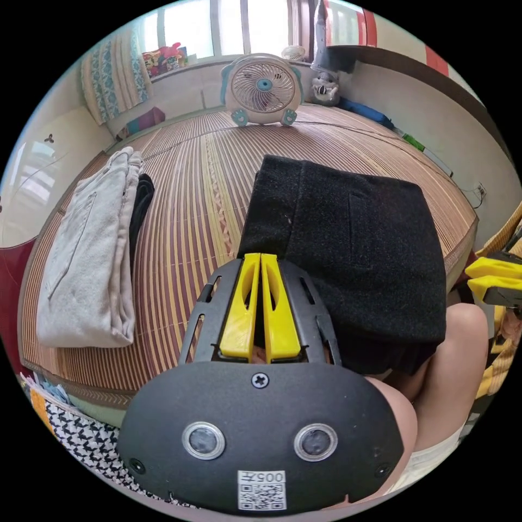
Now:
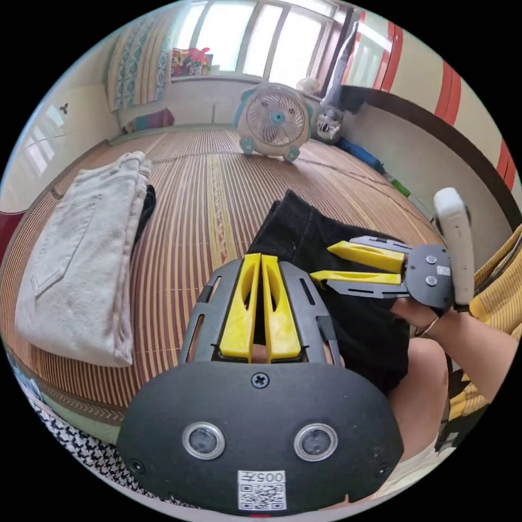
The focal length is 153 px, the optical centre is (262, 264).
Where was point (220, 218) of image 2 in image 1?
[217, 188]
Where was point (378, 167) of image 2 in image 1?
[386, 123]
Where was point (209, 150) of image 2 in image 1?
[203, 132]
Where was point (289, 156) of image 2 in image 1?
[286, 120]
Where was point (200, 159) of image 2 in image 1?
[194, 141]
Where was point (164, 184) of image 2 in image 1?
[161, 172]
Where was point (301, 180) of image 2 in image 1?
[303, 140]
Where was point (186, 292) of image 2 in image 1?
[186, 265]
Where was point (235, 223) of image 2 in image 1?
[233, 190]
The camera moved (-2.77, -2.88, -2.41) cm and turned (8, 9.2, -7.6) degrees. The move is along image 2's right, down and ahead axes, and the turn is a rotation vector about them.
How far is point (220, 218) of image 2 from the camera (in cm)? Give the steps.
Match in image 1: (217, 188)
Lens distortion: too large to triangulate
Depth: about 29.4 cm
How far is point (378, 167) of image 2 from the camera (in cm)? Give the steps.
Match in image 1: (386, 123)
Lens distortion: too large to triangulate
Depth: about 104.5 cm
